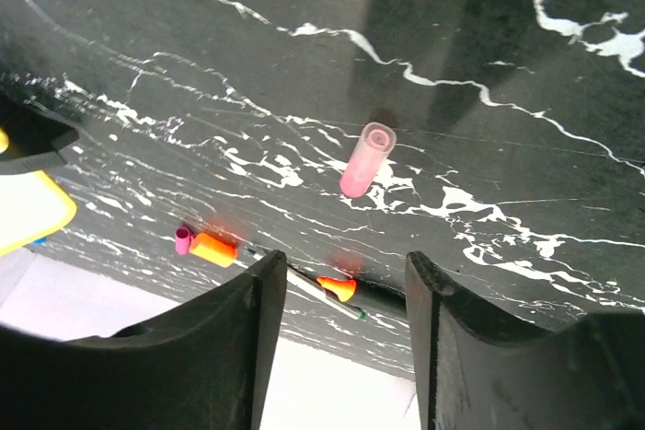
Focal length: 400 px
Towing the purple cap at [184, 237] and the pink pen cap at [376, 144] away from the lens together, is the pink pen cap at [376, 144] the trailing one?
yes
To tow the pink pen cap at [376, 144] farther from the purple cap at [184, 237], which way should the robot drag it, left or right?
right
Suppose the image were accidentally flipped horizontally. Would the purple cap at [184, 237] then show up to the right or left of the pink pen cap at [376, 144]?
right
Does the left side of the frame lie nearer to the orange cap at [211, 249] than the right side does?
yes
Which wording, farther from or closer to, turns 'the pink pen cap at [376, 144] is ___ the lens than the purple cap at [184, 237]' into a correct statement?
closer to
